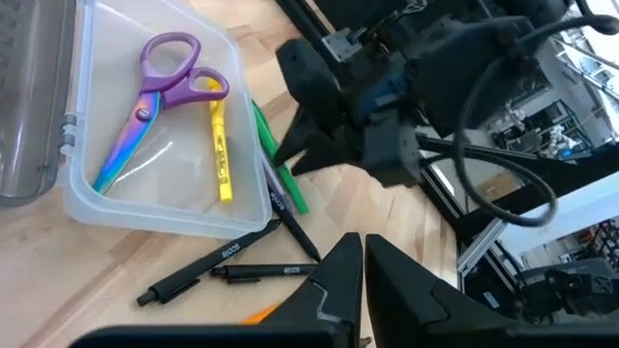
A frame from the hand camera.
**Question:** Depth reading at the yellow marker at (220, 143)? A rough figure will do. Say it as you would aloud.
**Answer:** Thirty-two centimetres

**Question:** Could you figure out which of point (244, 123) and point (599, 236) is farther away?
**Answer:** Point (599, 236)

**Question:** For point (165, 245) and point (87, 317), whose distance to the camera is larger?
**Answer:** Point (165, 245)

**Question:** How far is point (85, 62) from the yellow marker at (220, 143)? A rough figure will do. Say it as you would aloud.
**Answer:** Twelve centimetres

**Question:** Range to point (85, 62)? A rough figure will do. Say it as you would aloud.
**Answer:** Twenty-four centimetres

